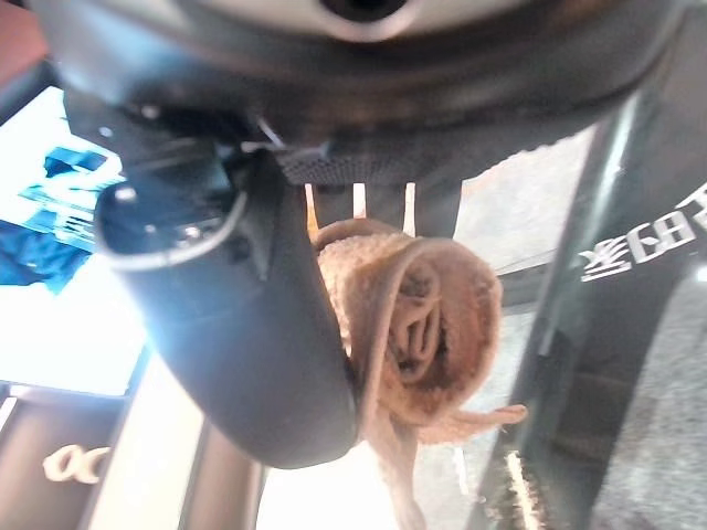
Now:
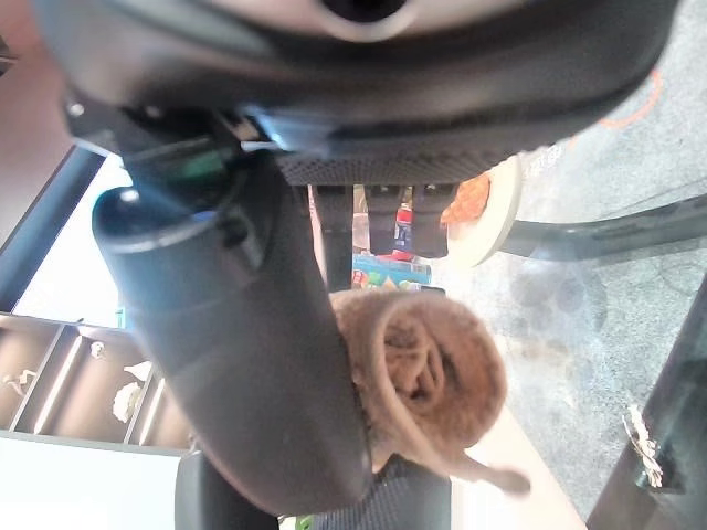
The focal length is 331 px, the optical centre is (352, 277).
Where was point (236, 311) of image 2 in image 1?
moved
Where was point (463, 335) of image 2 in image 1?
moved
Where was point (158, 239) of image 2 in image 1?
moved
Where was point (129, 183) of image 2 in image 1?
on the gripper
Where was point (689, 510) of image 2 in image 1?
out of view
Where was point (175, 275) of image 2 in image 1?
moved
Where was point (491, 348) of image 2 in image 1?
moved
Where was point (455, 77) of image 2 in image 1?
on the gripper
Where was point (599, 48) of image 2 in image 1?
on the gripper
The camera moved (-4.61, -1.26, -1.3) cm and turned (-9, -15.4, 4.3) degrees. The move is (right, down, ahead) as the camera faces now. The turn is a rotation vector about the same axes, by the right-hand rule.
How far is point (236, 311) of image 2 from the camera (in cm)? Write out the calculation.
Same point in image 1: it moved, so can't triangulate
Depth ≈ 5.9 cm
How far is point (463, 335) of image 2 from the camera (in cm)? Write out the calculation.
Same point in image 1: it moved, so can't triangulate
Depth ≈ 9.9 cm
